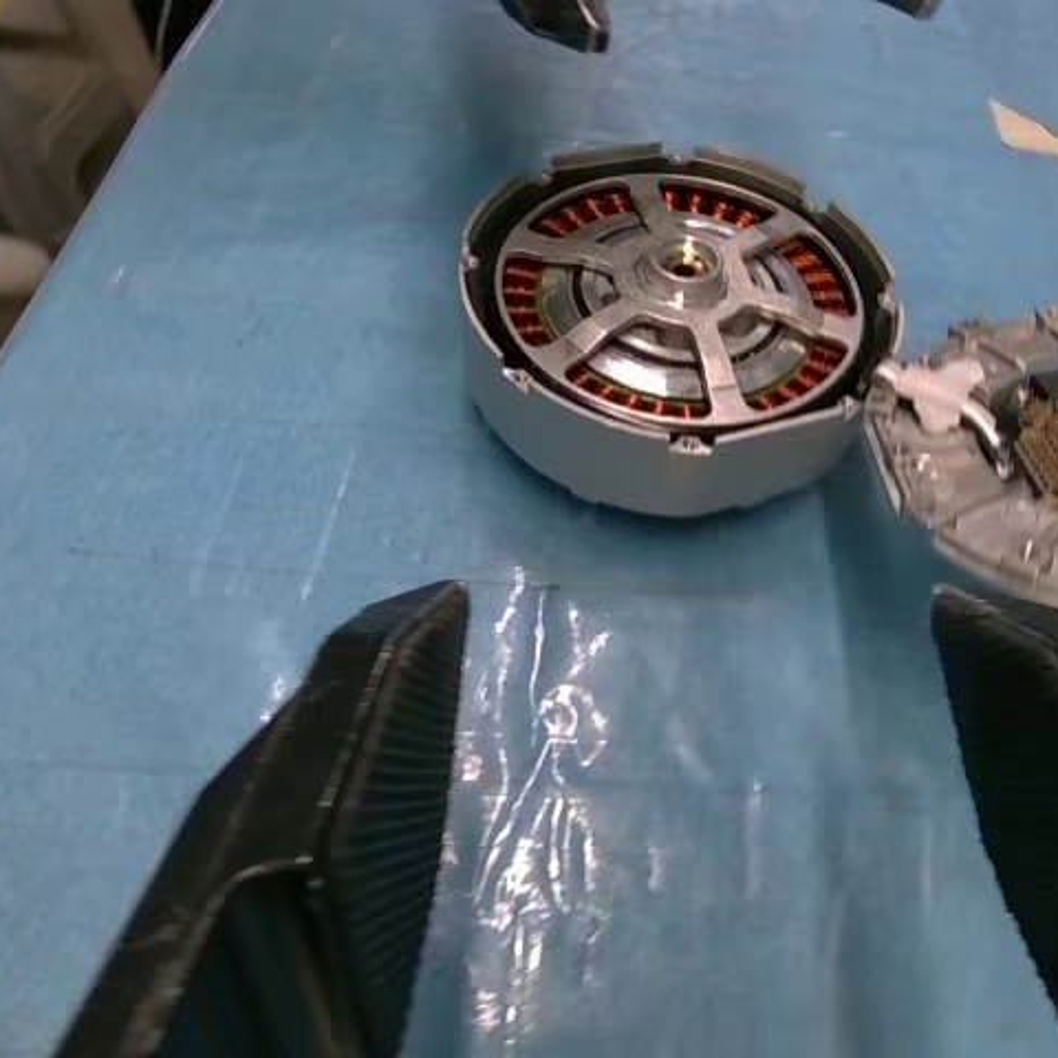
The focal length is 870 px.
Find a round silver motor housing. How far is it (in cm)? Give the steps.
Pixel: (668, 358)
Endpoints: (474, 331), (900, 331)
Size in the image = 900 − 474 = 426 px
Actual size ≈ 8.9 cm
Depth = focal length × actual size ÷ size in the image = 870 × 8.9 ÷ 426 = 18.2 cm
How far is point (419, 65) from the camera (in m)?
0.290
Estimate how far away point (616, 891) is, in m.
0.145
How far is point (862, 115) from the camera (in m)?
0.299
